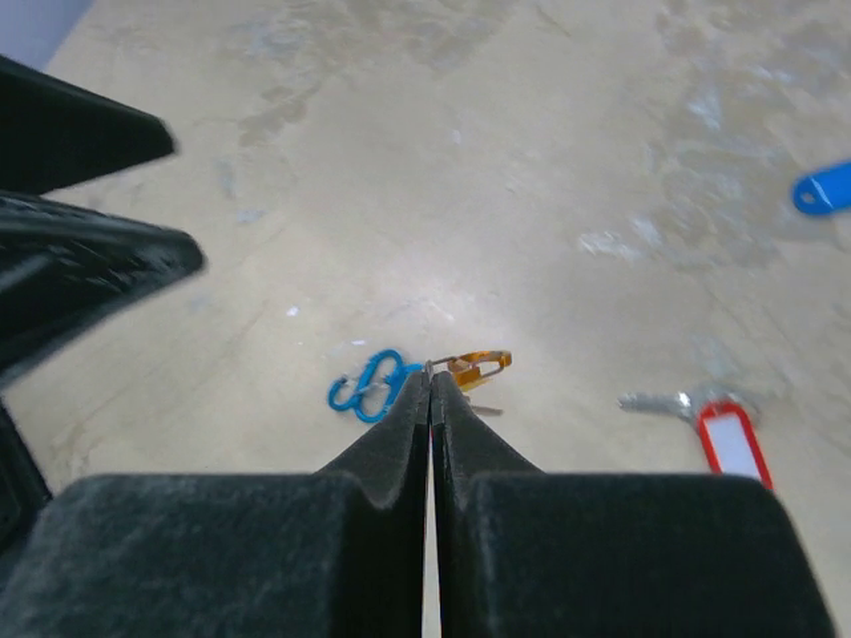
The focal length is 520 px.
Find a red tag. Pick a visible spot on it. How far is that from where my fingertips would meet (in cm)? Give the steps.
Where the fingertips would meet: pixel (430, 381), depth ≈ 15.0 cm
Red tag: pixel (725, 428), depth ≈ 23.7 cm
Ahead = object depth - fingertip depth = 23.7 - 15.0 = 8.7 cm
Right of the fingertips ≈ 13.4 cm
Down from the fingertips ≈ 3.1 cm
Straight-line distance = √(ahead² + right² + down²) = √(8.7² + 13.4² + 3.1²) = 16.3 cm
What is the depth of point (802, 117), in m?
0.26
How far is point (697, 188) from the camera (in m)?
0.27
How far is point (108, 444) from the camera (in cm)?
37.2
